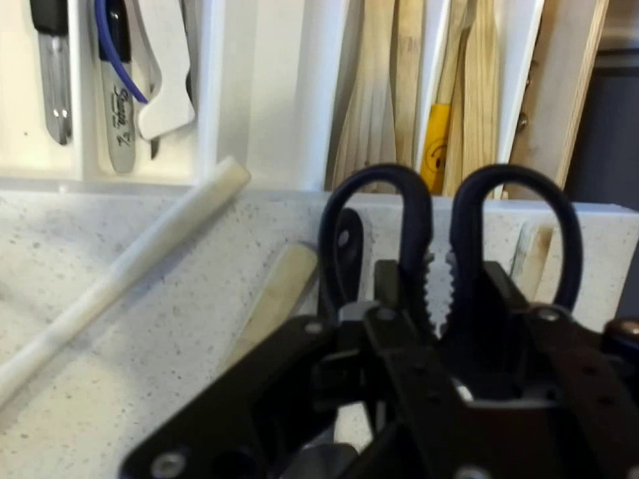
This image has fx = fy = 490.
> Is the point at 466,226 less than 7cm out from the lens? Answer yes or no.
no
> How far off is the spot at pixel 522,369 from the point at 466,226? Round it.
It comes to 5cm.
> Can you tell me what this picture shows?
A black robotic gripper hovers over a pale speckled surface with a few light-colored stick-like items, beside a white divided tray holding wooden utensils and pens.
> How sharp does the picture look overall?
It is somewhat soft and grainy, without crisp fine detail.
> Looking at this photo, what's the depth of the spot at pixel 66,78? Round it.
Looks like 38cm.
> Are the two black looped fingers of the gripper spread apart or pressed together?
Slightly apart
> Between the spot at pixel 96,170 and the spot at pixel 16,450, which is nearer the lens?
Should be the spot at pixel 16,450.
